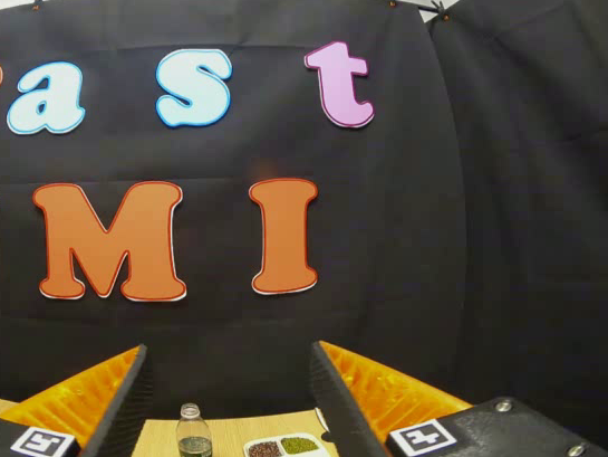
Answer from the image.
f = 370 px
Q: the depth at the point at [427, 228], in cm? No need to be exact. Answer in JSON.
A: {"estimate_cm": 99}
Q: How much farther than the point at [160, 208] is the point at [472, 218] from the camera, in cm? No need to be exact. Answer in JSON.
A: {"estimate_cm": 24}
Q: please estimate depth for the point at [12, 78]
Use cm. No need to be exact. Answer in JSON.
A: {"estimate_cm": 63}
